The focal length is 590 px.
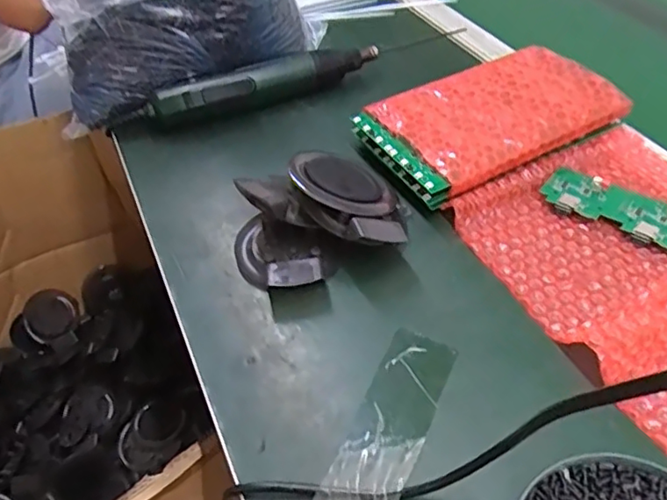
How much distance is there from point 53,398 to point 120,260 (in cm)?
24.8

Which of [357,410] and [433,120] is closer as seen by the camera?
[357,410]

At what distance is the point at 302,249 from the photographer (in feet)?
1.50

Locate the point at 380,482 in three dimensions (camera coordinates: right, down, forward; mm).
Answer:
(26, 132, 335)

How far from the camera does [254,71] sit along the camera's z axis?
601 millimetres

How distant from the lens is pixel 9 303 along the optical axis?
0.96 m

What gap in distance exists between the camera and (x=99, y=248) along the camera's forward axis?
0.99 m

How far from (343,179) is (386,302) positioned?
11.0 centimetres

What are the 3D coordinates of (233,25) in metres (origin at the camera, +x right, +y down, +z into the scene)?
(-0.099, -0.220, 0.584)

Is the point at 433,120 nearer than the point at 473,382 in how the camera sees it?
No

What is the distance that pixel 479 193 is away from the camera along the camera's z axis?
0.48 metres

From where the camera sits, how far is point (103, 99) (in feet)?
2.02

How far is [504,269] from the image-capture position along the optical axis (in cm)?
44.1

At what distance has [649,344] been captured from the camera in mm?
369

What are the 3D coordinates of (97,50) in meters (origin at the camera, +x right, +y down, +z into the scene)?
(-0.239, -0.202, 0.600)

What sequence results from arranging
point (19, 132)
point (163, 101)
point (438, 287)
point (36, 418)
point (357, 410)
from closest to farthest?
point (357, 410), point (438, 287), point (163, 101), point (19, 132), point (36, 418)

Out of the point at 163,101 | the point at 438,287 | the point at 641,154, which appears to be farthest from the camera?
the point at 163,101

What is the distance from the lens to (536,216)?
0.47 m

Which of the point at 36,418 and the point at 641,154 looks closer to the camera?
the point at 641,154

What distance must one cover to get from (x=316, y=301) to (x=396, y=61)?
331 millimetres

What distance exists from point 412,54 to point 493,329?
0.36 meters

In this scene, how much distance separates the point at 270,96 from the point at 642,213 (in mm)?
362

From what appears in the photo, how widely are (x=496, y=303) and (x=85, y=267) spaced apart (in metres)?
0.79
